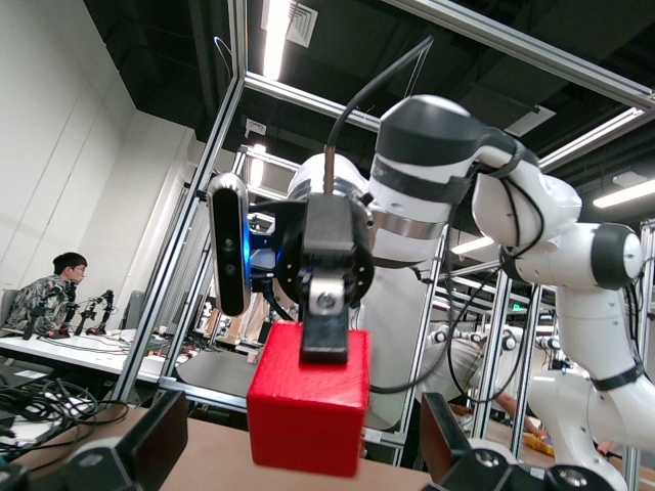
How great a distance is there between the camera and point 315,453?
0.521 feet

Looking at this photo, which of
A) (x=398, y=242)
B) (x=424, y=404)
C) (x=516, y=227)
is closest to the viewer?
(x=424, y=404)

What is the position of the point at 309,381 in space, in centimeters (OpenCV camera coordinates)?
(-0.8, 5.2, 15.7)

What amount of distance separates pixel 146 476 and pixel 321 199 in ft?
0.60

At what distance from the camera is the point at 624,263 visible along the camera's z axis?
0.56m

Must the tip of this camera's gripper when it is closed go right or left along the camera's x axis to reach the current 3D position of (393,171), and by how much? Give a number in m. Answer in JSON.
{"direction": "right", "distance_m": 0.076}

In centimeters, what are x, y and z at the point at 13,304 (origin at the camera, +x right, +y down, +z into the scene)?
(-154.7, 26.6, 191.9)

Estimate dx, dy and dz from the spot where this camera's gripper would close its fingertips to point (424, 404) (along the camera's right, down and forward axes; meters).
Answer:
(0.044, -0.007, -0.022)

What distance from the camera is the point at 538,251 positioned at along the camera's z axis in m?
0.62

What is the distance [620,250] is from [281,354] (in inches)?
23.15

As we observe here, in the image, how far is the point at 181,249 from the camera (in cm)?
126.4

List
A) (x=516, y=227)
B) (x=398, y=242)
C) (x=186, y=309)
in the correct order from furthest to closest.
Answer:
(x=186, y=309) → (x=516, y=227) → (x=398, y=242)

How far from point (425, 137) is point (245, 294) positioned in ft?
0.77

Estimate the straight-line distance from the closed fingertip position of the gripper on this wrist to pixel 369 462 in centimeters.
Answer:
129.7

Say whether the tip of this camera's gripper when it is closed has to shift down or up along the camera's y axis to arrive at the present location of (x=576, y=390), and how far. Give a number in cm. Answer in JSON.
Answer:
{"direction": "down", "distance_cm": 20.3}

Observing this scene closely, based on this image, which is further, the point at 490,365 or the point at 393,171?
the point at 490,365

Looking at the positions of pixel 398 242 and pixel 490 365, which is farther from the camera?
pixel 490 365

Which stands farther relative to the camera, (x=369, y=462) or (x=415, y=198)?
(x=369, y=462)

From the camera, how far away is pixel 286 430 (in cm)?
15.4

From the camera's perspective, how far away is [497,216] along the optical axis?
23.43 inches

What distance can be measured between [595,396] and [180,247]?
3.721 ft

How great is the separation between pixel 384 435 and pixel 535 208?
1694 mm

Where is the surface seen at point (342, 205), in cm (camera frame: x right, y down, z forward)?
(0.7, -2.9, 25.6)

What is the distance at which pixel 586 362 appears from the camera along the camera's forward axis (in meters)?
0.68

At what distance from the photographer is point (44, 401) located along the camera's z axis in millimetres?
917

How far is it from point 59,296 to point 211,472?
164.3 cm

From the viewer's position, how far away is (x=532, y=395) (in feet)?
2.71
